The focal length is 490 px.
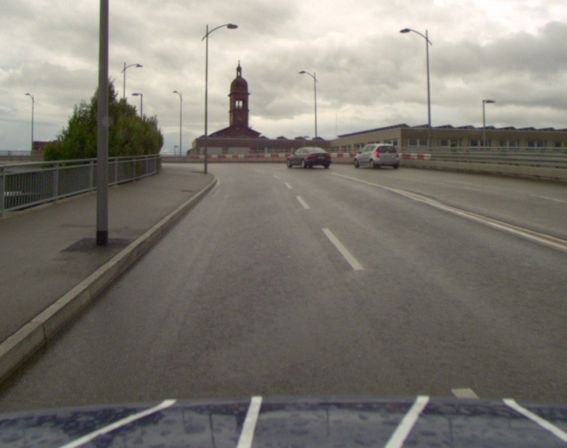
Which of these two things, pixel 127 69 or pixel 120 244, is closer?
pixel 120 244

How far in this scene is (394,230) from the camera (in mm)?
9634

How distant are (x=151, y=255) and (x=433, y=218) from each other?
20.0 ft

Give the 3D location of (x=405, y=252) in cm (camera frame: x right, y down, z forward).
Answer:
(184, 39, 773)

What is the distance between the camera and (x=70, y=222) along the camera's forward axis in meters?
9.68

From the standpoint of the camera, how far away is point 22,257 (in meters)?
6.79

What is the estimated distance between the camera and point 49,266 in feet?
21.0

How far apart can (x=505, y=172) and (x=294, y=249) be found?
56.3ft

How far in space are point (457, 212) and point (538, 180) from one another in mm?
9878

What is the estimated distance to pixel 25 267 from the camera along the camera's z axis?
20.6 ft

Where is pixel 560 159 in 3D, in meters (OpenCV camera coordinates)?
(12.32, -2.97, 22.45)

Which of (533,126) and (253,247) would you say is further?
(533,126)

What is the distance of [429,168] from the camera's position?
29471 millimetres

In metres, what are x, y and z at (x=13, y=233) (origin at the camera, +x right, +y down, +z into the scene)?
(-4.67, 0.16, 8.37)

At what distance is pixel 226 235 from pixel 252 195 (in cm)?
755

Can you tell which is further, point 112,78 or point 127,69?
point 127,69

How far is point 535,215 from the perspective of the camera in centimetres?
1131

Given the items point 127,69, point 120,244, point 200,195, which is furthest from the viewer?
point 127,69

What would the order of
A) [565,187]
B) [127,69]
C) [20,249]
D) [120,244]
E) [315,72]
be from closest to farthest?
[20,249]
[120,244]
[565,187]
[127,69]
[315,72]

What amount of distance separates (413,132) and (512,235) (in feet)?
205

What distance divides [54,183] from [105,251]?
5.39 m

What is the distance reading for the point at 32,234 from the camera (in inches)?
328

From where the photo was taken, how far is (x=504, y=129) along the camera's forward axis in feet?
239
